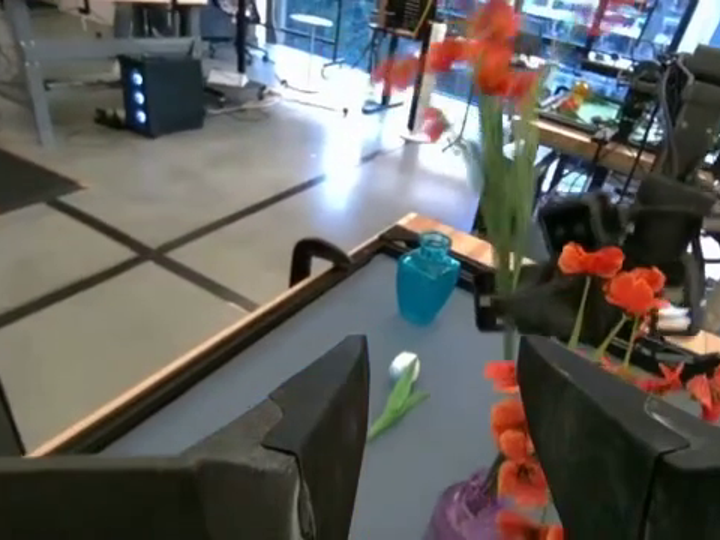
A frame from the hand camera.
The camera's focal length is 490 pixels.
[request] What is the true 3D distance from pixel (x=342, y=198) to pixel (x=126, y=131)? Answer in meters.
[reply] Approximately 1.573 m
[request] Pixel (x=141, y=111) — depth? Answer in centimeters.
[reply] Approximately 327.6 cm
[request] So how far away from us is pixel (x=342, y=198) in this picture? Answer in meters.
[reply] Approximately 3.021 m
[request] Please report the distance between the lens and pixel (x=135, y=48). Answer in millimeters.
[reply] Approximately 3220 mm
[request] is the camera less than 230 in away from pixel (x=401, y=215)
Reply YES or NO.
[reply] YES
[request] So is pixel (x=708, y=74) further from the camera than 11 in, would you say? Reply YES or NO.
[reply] YES
